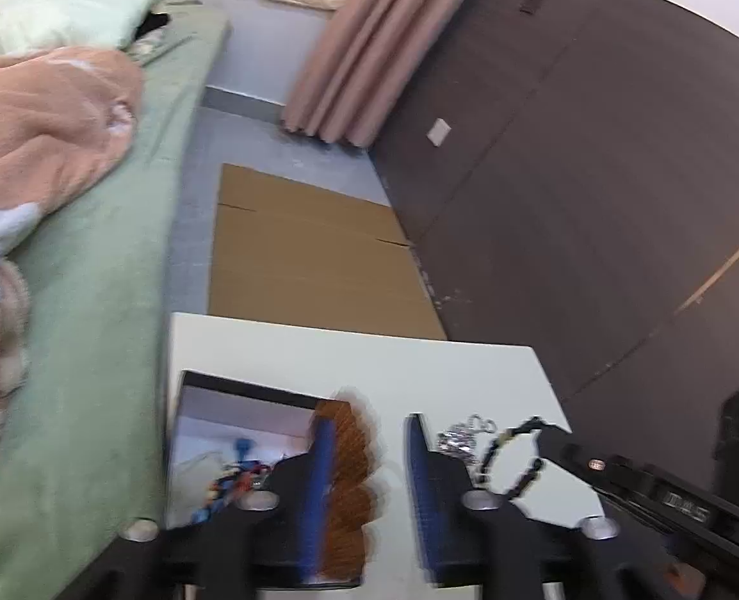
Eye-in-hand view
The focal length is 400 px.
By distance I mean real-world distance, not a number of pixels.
> Can you estimate how far the spot at pixel (350, 140) is from the spot at pixel (478, 399)? Tell me briefly.
Roughly 1576 millimetres in a straight line.
> I want to know how far the spot at pixel (350, 140) is from the camera. Tell me briefly.
1720 millimetres or so.
> I want to know how far the spot at pixel (540, 270) is from the camera. Tell me briefly.
943 millimetres, roughly.
> What's the depth to the spot at pixel (686, 351)? Tell me briefly.
About 584 millimetres from the camera.
> Depth to the spot at pixel (632, 400), please. Tell me briefly.
670 millimetres from the camera.
> Next, the distance between the spot at pixel (540, 270) and the spot at pixel (686, 351). Tell me briefly.
~438 millimetres
